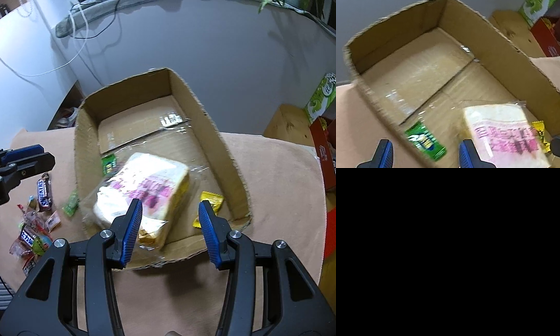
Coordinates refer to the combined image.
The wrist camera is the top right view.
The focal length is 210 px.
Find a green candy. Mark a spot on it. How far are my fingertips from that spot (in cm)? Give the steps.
Where the fingertips would meet: pixel (426, 145), depth ≈ 13.1 cm
Green candy: pixel (427, 141), depth ≈ 22.1 cm
Forward = object depth − fingertip depth = 22.1 − 13.1 = 9.0 cm
Right of the fingertips ≈ 0.1 cm
Down from the fingertips ≈ 1.9 cm
Total distance = √(forward² + right² + down²) = √(9.0² + 0.1² + 1.9²) = 9.2 cm
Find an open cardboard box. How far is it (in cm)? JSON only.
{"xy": [498, 42], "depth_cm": 25.3}
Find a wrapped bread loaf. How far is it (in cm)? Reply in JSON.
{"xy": [502, 137], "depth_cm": 18.4}
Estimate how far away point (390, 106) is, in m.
0.230
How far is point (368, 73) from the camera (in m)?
0.244
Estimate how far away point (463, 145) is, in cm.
11.3
